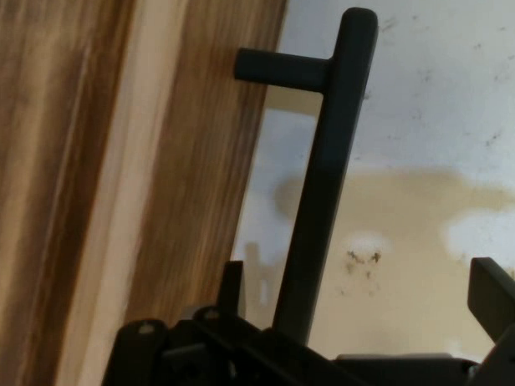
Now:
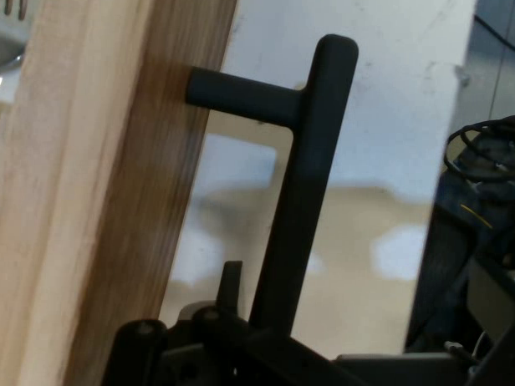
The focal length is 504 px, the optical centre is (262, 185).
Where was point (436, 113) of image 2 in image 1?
out of view
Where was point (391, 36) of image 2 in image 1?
out of view
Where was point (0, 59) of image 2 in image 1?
out of view
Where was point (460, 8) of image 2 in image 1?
out of view
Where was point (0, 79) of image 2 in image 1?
out of view
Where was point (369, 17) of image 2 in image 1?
out of view
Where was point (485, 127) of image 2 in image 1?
out of view
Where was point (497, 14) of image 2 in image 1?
out of view
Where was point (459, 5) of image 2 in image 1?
out of view
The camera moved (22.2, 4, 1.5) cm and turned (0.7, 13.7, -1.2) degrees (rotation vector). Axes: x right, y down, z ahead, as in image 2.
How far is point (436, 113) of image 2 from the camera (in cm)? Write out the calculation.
In image 1: out of view, so can't triangulate
Estimated depth ≈ 25.9 cm
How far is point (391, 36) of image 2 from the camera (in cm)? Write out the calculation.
In image 1: out of view, so can't triangulate
Estimated depth ≈ 26.1 cm
